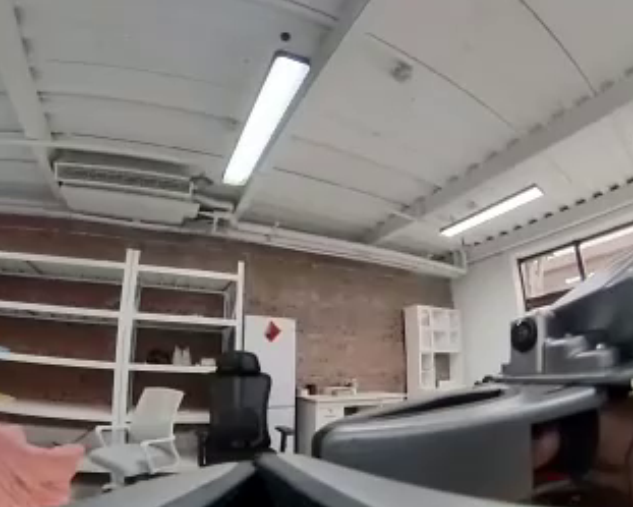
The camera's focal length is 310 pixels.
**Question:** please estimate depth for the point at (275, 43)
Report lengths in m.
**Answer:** 1.671m

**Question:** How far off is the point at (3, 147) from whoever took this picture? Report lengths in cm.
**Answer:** 178.2cm

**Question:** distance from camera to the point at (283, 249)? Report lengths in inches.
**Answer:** 144.9in

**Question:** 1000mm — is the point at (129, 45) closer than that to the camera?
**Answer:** no

